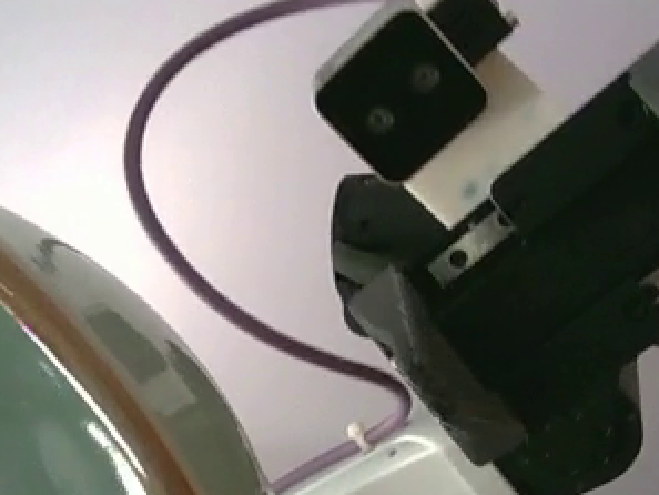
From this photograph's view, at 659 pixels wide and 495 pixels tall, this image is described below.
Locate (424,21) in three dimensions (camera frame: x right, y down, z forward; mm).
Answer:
(27, -65, 265)

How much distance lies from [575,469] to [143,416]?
32.2 cm

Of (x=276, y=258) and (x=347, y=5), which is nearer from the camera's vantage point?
(x=347, y=5)

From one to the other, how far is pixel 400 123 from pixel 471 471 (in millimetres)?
179

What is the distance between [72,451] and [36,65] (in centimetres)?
71.7

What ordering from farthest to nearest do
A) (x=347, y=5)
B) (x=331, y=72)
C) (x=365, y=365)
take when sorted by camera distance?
1. (x=365, y=365)
2. (x=347, y=5)
3. (x=331, y=72)

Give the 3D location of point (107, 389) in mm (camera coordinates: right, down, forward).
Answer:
(-18, 11, 68)

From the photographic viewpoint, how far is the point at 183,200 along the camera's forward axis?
0.76 m

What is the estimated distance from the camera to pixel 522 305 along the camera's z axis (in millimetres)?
278

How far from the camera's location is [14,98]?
0.79 metres

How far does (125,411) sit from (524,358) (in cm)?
22.5

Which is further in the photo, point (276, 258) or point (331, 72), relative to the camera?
point (276, 258)

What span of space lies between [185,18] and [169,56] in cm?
3.3

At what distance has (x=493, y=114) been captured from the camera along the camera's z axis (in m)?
0.27

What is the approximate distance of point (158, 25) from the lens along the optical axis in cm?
74.3

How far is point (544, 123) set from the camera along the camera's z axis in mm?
273

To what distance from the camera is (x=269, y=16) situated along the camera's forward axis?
2.318 feet

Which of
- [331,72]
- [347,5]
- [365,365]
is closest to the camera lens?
[331,72]

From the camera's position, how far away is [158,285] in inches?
31.67

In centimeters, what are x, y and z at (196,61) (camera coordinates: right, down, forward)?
(-11.0, -15.1, 73.0)

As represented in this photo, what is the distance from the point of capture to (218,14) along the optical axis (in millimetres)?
728

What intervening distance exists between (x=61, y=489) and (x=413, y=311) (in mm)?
129
